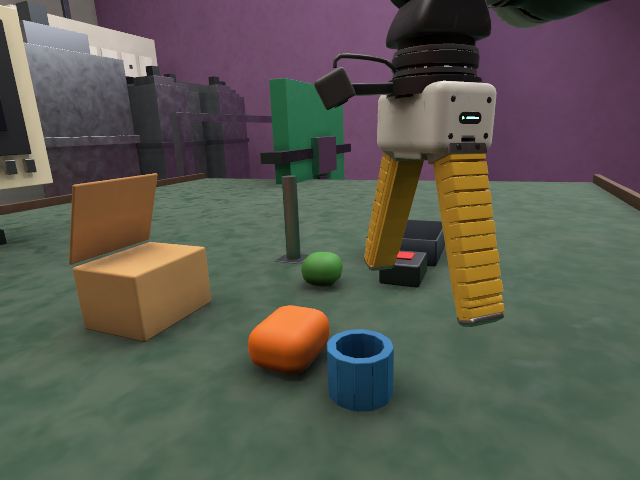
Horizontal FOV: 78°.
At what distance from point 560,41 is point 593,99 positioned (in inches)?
27.07

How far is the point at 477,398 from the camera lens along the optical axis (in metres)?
0.34

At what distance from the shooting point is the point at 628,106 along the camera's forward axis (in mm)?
4019

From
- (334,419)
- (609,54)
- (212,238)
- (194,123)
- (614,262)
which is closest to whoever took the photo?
(334,419)

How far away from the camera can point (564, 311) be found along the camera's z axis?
0.48 meters

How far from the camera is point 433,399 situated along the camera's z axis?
1.105ft

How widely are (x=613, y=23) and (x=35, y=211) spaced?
198.15 inches

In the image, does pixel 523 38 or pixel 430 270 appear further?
pixel 523 38

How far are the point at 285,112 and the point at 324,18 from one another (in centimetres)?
287.4

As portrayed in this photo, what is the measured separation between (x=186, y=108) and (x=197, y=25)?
246.4 centimetres

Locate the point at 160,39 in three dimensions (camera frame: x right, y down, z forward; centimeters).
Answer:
(-194.8, -244.9, 486.8)

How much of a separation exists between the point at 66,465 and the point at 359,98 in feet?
13.73

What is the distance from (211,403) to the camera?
34.3 centimetres

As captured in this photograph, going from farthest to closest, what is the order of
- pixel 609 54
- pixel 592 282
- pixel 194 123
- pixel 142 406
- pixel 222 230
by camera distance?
pixel 609 54
pixel 194 123
pixel 222 230
pixel 592 282
pixel 142 406

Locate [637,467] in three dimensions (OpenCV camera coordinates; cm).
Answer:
(21.0, 15.0, 26.3)

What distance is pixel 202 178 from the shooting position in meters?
2.20

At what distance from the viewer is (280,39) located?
4272mm

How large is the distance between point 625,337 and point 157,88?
2.73 meters

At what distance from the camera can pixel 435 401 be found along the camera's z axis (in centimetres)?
33.4

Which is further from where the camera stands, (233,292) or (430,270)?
(430,270)

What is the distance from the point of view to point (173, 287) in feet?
1.58

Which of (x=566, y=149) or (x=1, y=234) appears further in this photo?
(x=566, y=149)

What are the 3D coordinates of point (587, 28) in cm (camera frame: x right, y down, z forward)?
(267.8, -211.7, 399.1)
